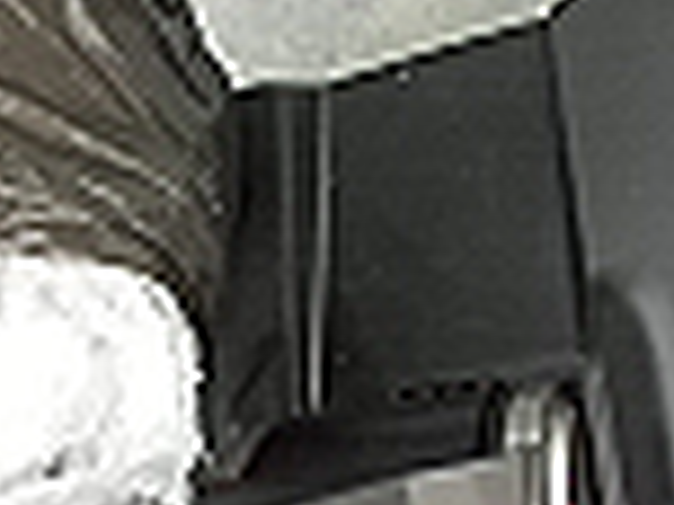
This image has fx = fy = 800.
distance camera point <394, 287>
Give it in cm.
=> ~55.6 cm
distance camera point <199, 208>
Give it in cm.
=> ~37.0 cm
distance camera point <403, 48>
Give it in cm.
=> ~80.7 cm
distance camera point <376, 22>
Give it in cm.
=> ~82.6 cm
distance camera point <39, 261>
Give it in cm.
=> ~32.5 cm
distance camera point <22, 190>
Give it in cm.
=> ~32.1 cm
